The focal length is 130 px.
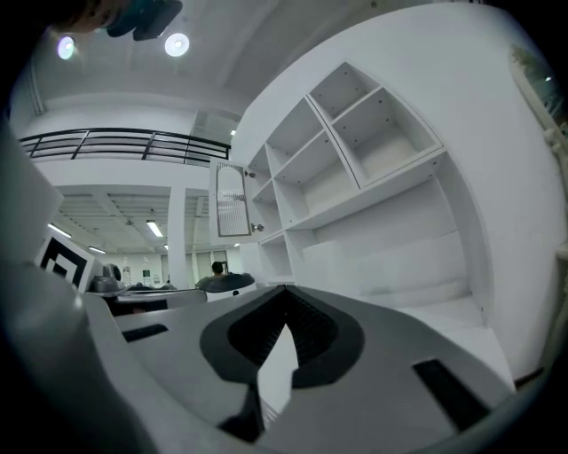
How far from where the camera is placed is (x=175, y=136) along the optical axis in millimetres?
1812

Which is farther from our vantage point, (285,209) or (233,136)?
(233,136)

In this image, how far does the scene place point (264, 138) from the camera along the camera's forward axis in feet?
4.07

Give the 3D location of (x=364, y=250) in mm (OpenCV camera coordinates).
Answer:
(371, 119, 579)

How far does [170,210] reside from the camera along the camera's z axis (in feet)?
4.58

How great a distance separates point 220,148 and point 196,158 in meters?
0.62

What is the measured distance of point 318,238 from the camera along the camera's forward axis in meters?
0.78

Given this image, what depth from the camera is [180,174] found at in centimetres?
159.8

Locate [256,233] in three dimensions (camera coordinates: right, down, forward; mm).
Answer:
(-191, 52, 836)

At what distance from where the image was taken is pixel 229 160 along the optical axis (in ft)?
2.90

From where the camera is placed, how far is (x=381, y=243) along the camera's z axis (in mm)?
519

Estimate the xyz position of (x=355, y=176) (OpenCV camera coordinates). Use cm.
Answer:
(22.0, -15.7, 38.4)

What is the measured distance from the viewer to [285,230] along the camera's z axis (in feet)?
2.10

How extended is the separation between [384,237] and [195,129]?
472.4 centimetres

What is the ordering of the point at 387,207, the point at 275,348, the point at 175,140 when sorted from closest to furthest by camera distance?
the point at 275,348 < the point at 387,207 < the point at 175,140

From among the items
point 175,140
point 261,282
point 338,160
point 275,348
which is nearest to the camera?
point 275,348

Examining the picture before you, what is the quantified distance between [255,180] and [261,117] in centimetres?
103.2

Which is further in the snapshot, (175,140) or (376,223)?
(175,140)

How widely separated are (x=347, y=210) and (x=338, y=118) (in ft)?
1.20

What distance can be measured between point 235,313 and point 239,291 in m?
1.08

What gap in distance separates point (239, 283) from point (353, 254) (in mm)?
883

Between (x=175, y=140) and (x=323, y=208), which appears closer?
(x=323, y=208)

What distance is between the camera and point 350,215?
2.075 feet
